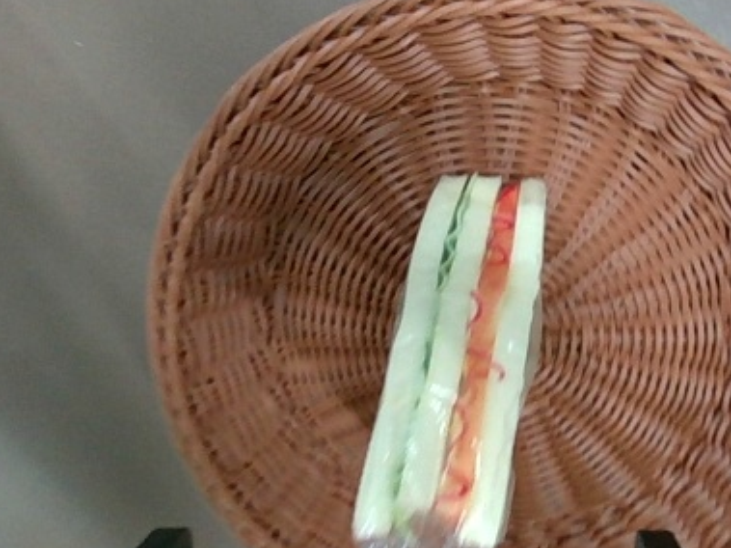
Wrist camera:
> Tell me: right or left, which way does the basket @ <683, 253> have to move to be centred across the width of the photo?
Left.
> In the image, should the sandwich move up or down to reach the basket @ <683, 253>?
Up.
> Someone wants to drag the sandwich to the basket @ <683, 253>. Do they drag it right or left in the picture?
Right.
